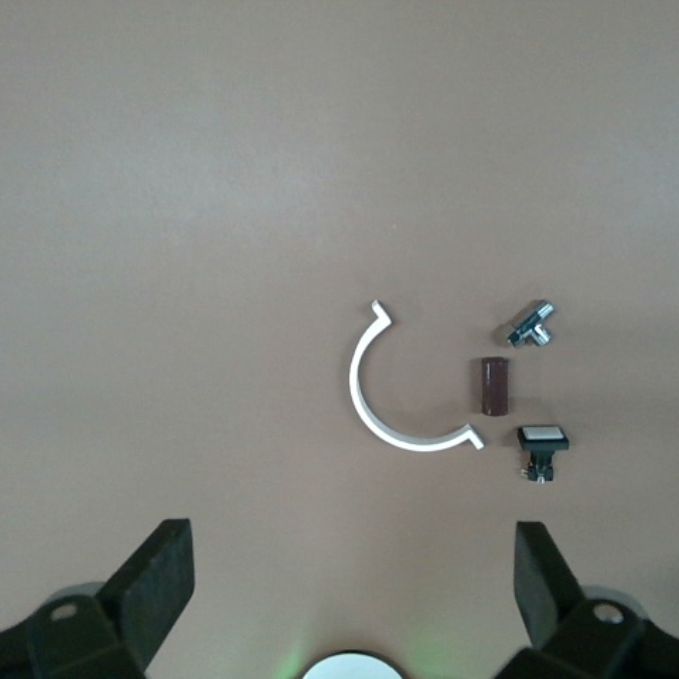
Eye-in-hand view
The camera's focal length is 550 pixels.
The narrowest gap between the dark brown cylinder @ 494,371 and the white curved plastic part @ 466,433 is 2 cm.
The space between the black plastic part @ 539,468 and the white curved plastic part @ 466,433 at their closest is 4 cm.
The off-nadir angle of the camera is 12 degrees.
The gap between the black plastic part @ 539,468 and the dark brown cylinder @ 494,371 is 3 cm.
